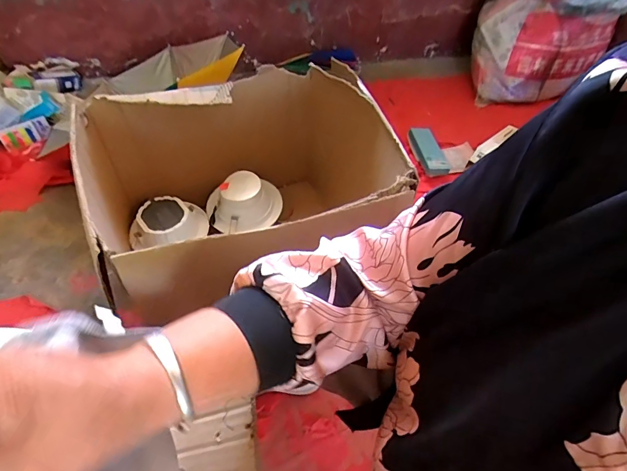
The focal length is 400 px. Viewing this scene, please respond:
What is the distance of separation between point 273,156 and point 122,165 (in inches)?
14.75

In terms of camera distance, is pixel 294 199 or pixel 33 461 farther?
pixel 294 199

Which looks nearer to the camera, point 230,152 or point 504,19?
point 230,152

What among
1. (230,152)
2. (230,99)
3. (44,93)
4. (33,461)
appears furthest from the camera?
(44,93)

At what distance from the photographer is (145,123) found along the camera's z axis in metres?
0.863

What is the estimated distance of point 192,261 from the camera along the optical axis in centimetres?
56.7

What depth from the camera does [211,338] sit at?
25.9 cm

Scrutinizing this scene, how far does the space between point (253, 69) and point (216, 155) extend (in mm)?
768

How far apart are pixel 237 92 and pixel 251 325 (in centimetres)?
73.7

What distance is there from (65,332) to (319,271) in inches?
7.29

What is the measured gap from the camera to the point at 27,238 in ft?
3.292

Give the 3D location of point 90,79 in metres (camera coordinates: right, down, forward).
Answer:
(-0.830, -0.583, 1.488)

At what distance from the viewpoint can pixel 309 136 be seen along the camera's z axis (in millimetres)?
1028

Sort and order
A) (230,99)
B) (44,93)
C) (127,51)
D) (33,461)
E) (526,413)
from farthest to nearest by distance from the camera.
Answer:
(127,51)
(44,93)
(230,99)
(526,413)
(33,461)

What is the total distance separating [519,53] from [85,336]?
1519 mm

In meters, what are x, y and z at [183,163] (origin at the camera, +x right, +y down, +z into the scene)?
(-0.330, -0.181, 1.009)

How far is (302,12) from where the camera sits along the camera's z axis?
1.519 meters

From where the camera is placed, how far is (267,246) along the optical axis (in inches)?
23.10

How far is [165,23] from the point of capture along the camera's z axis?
143.8 centimetres

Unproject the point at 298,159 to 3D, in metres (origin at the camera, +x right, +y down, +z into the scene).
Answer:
(-0.040, -0.206, 1.089)

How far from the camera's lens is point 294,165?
1.103 m

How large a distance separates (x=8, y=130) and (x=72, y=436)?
1.373 meters

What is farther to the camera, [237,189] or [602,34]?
[602,34]
